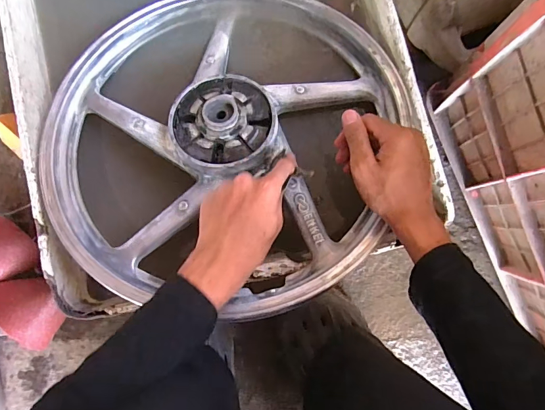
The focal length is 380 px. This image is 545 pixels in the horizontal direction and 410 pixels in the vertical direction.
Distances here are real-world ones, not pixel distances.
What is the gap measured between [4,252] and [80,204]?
16.0cm

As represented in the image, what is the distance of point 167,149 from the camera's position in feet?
1.497

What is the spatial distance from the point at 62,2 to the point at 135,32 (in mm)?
169

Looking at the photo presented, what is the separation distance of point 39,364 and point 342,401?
42.7cm

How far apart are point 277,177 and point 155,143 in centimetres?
17.3

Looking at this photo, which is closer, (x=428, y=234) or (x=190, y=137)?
(x=428, y=234)

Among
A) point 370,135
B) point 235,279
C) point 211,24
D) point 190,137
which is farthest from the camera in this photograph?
point 211,24

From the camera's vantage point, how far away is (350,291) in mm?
556

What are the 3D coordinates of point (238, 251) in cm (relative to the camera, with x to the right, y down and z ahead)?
(-3.2, 4.3, 35.5)

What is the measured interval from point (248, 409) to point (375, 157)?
1.276 feet

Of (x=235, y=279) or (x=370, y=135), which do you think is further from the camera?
(x=370, y=135)

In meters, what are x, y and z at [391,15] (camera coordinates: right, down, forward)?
(0.145, -0.232, 0.472)

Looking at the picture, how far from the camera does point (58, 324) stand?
0.511 meters

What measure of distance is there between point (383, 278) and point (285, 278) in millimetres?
206

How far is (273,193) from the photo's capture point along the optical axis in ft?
1.229

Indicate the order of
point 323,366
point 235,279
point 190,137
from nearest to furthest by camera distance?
point 235,279 → point 190,137 → point 323,366

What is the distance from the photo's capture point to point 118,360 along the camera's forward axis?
303 millimetres

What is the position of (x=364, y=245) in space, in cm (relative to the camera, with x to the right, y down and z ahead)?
(9.5, 4.2, 40.5)

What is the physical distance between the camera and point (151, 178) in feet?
1.914

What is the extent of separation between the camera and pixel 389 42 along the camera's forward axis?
48.1cm

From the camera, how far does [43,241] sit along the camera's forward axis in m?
0.432

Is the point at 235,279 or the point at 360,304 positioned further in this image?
the point at 360,304

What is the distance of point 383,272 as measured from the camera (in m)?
0.561
